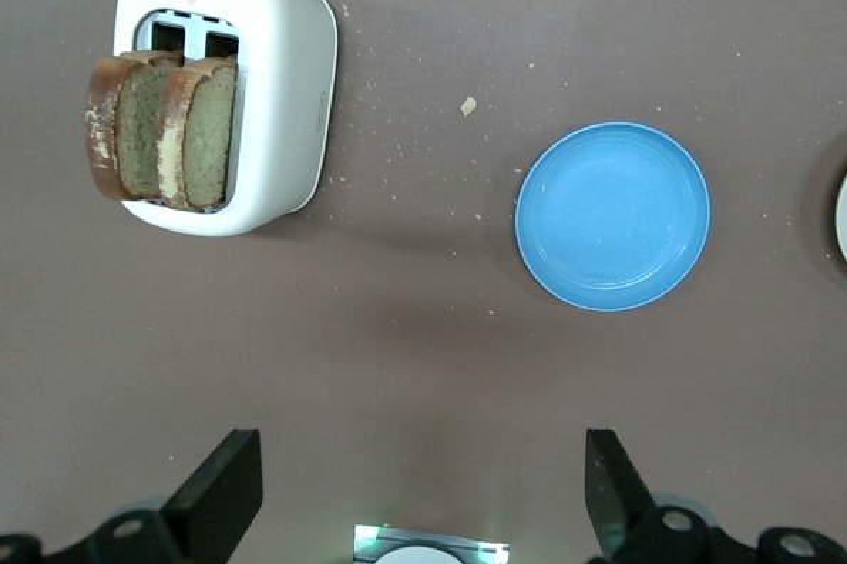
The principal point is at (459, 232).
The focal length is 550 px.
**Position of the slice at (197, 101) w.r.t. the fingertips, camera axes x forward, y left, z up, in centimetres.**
(20.2, 16.5, 14.9)

